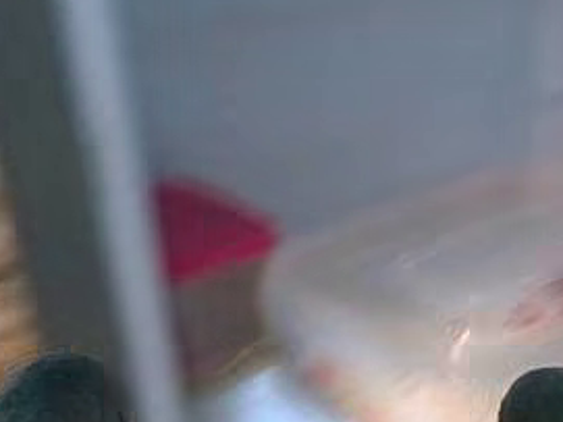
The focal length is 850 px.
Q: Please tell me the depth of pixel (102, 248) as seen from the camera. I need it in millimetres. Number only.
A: 217
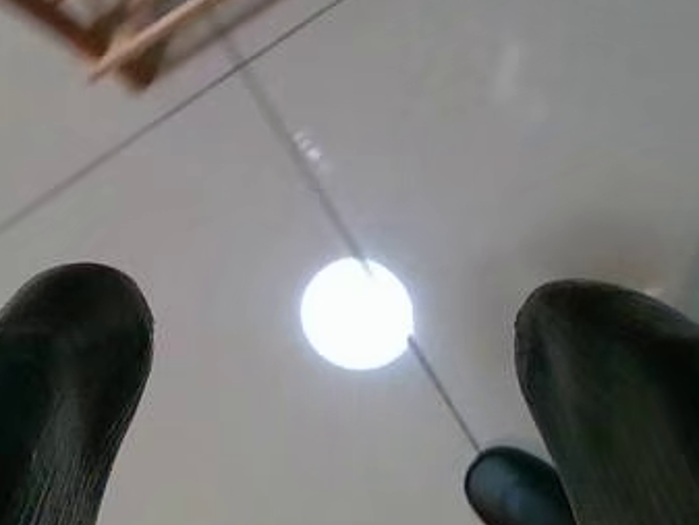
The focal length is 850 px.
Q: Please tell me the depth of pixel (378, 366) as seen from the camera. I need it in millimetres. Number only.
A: 713
